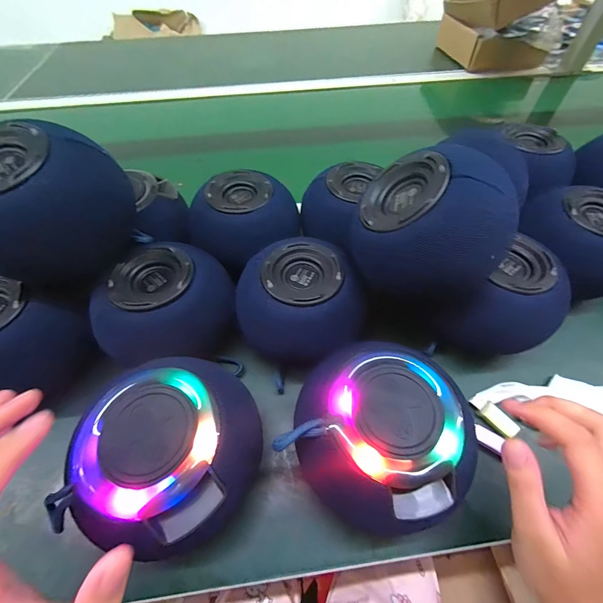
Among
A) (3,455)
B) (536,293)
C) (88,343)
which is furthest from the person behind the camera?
(88,343)

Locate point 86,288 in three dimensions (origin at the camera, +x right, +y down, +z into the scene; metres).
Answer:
(-0.208, -0.013, 0.297)

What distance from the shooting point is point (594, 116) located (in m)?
0.776

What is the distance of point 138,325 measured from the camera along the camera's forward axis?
26.5 centimetres

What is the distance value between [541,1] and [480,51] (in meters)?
0.123

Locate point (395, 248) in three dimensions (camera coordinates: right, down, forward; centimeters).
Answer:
(8.8, -5.0, 28.7)

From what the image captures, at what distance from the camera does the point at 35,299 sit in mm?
269

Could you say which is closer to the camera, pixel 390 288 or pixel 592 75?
pixel 390 288

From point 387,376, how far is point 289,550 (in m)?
0.166

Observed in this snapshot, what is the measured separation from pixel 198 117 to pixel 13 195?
0.684 meters

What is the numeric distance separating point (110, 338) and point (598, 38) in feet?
3.673

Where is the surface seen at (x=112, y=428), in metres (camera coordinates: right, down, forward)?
(-0.126, 0.085, 0.205)

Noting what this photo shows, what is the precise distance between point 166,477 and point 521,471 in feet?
0.709

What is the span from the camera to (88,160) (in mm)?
251

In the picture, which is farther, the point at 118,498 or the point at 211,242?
the point at 211,242

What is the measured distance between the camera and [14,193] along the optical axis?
0.710ft

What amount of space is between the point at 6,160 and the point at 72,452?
226 mm

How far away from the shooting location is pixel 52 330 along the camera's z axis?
0.289m

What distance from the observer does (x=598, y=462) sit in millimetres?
174

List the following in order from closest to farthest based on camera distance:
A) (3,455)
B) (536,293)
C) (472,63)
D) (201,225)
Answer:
(3,455) < (536,293) < (201,225) < (472,63)

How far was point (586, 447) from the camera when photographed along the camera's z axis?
17.7 centimetres

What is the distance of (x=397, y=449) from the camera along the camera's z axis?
199 millimetres

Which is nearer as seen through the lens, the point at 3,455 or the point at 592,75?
the point at 3,455
